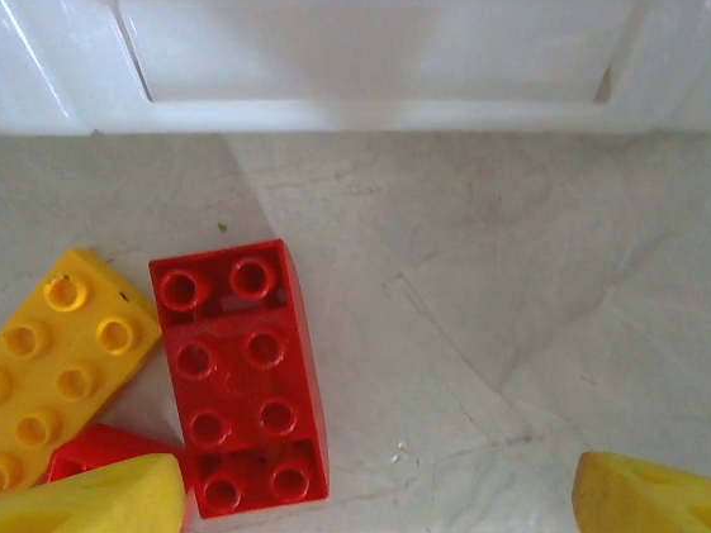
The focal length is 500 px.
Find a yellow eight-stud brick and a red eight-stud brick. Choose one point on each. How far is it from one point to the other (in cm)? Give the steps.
Yellow eight-stud brick: pixel (51, 369), depth ≈ 12.4 cm
Red eight-stud brick: pixel (238, 374), depth ≈ 11.6 cm
Gap in the image plane ≈ 5.0 cm
Depth gap = 12.4 - 11.6 = 0.8 cm
Distance = √(gap in the image plane² + depth gap²) = √(5.0² + 0.8²) = 5.1 cm
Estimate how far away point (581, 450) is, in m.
0.139
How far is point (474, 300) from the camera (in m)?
0.135
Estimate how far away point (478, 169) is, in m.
0.133
